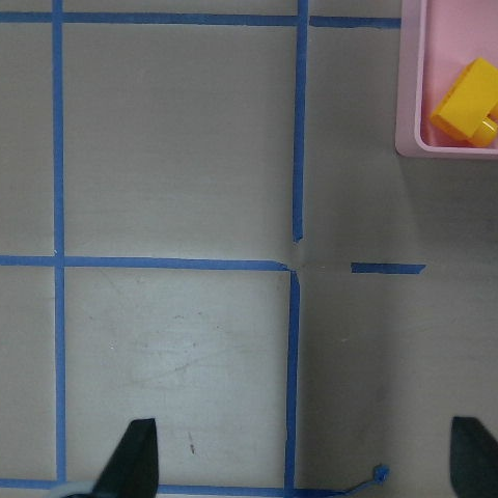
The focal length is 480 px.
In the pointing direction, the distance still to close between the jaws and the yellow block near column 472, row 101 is 11.5 inches.
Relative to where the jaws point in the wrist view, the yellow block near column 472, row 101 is 6.4 inches up.
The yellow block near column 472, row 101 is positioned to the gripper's right.
